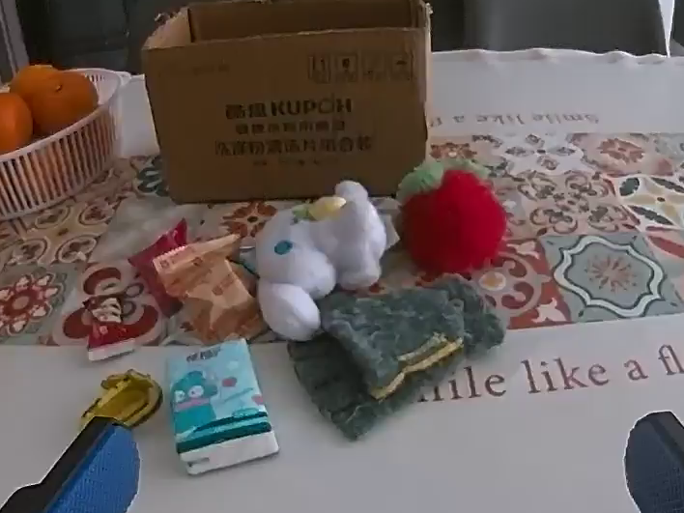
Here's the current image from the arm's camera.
Pushing the red pom-pom rightward: does that bring it nearer the image centre? Return JSON.
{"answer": "no"}

After trading the spots of the white plush toy and the red pom-pom, which way would the white plush toy have moved in the picture, right or left? Return JSON.
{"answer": "right"}

